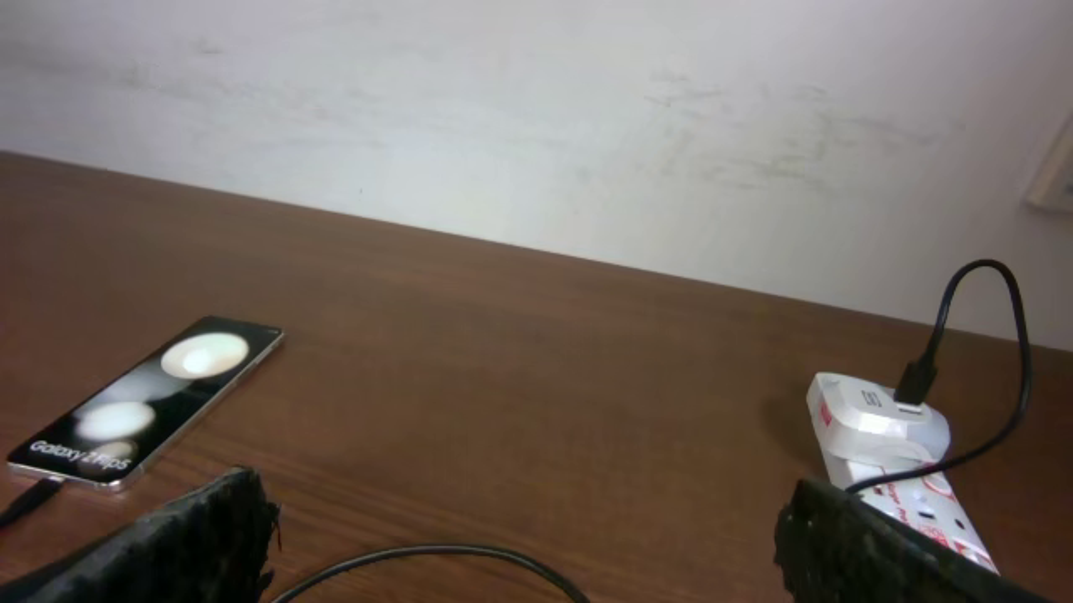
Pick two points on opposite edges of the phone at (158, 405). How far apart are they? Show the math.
Real size ≈ 16.4 cm
Edges: (58, 476), (270, 327)
Size in pixels = sqrt((270 - 58)^2 + (476 - 327)^2) = 259 px
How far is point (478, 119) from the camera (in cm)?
59.5
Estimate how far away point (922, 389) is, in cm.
33.6
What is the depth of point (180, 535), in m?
0.07
